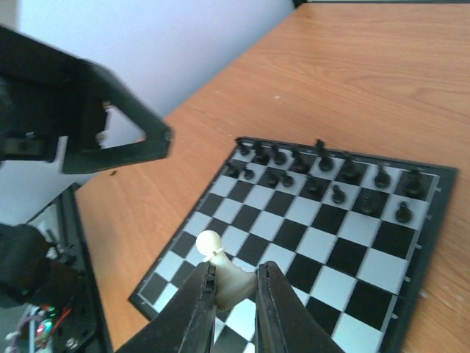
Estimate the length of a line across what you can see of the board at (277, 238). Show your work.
True span ≈ 28.2 cm
Endpoints: (182, 222), (427, 264)
Span in the image = sqrt((427 - 182)^2 + (264 - 222)^2) = 249 px
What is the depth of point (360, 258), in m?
0.27
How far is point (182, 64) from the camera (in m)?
0.68
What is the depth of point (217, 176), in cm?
42.5
